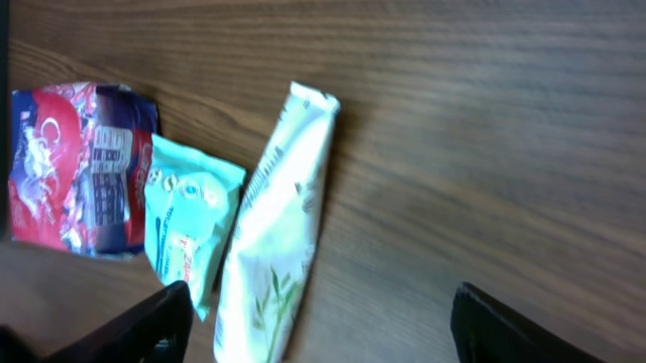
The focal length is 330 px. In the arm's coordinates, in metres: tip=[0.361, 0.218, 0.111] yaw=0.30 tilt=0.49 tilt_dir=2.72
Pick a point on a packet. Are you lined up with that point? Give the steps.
Packet: pixel (270, 256)
Going straight down, the gripper lands at: (392, 216)
Gap right in the picture ≈ -0.068 m
Gap up in the picture ≈ -0.025 m
Picture right, in the arm's axes = (cos(yaw), sin(yaw)) = (cos(0.30), sin(0.30)) = (0.955, 0.296)
Picture up, in the arm's axes = (-sin(yaw), cos(yaw)) = (-0.296, 0.955)
Move = gap right · picture right + gap up · picture up = -0.068 · (0.955, 0.296) + (-0.025) · (-0.296, 0.955) = (-0.058, -0.044) m
New position = tip + move = (0.361, 0.218) + (-0.058, -0.044) = (0.303, 0.174) m
Length of the move = √((-0.058)² + (-0.044)²) = 0.073 m
Lined up (within 0.02 m)? 0.073 ≥ 0.02, so no
